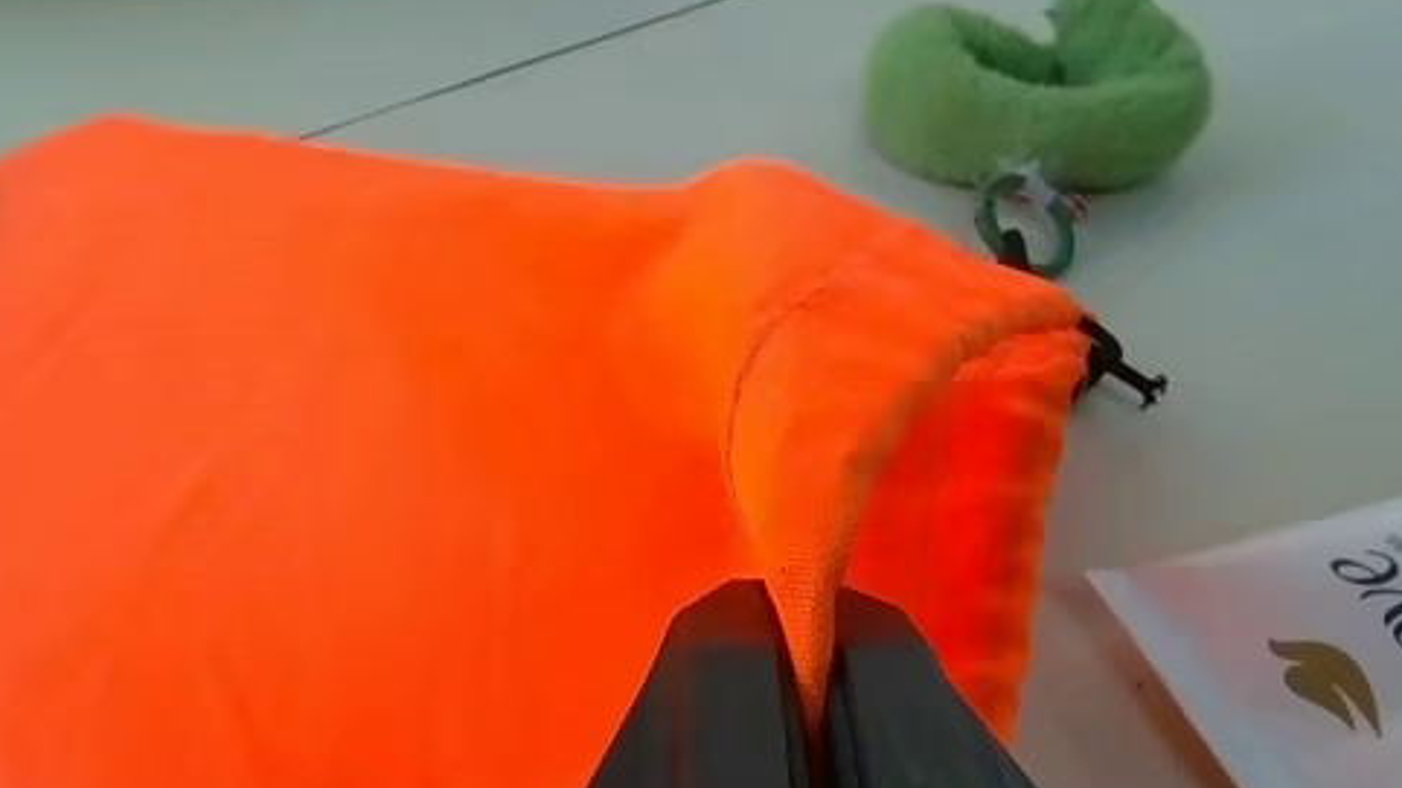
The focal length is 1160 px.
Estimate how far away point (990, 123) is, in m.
0.23
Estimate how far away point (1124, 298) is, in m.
0.21
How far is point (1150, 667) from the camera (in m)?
0.15
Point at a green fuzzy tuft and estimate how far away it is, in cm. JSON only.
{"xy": [972, 100], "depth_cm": 23.1}
